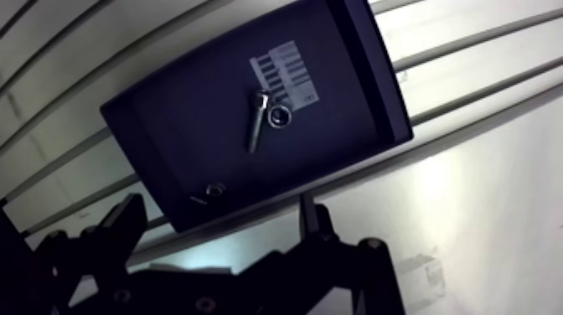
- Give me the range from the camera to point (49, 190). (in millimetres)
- Point (49, 190) sits about 280mm away.
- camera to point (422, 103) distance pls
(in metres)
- Close to 0.248m.
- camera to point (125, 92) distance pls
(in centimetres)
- About 21.5cm from the camera.
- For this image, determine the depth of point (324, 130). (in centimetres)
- Roughly 25.1cm from the viewpoint.
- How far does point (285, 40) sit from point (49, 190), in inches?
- Looks like 11.1in.
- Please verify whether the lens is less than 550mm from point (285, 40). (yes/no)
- yes
